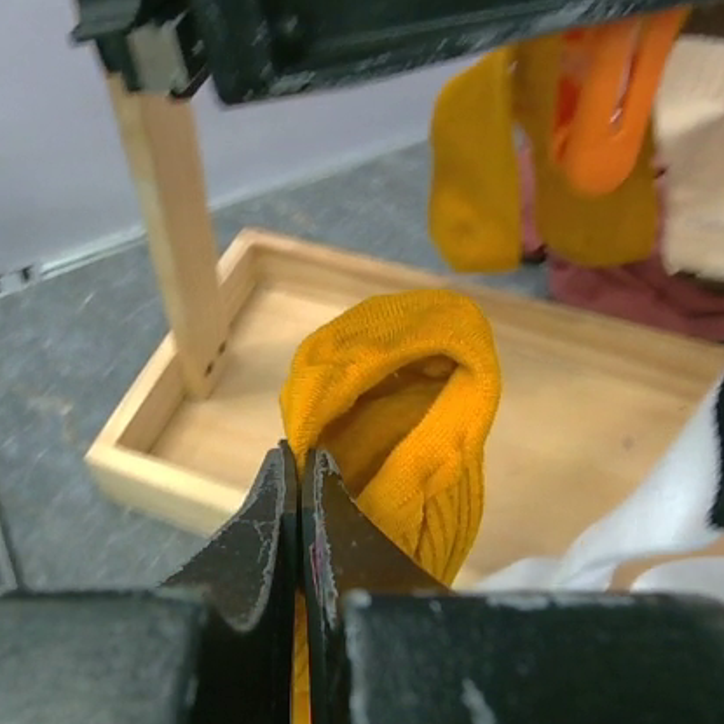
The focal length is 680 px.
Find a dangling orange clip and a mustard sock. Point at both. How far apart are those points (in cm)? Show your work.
Dangling orange clip: pixel (613, 68), depth ≈ 12.4 cm
Mustard sock: pixel (395, 382), depth ≈ 15.5 cm
Offset across the image ≈ 6.9 cm
Depth offset = 15.5 - 12.4 = 3.1 cm
Straight-line distance = √(offset across the image² + depth offset²) = √(6.9² + 3.1²) = 7.6 cm
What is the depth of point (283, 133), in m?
0.726
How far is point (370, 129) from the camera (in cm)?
77.9
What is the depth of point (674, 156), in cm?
40.4
